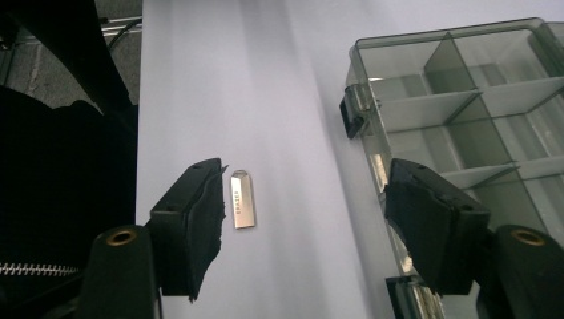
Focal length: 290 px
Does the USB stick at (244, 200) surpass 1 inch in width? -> No
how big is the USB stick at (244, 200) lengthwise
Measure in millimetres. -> 38 millimetres
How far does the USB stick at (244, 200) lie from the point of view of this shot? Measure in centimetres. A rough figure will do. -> 19 centimetres
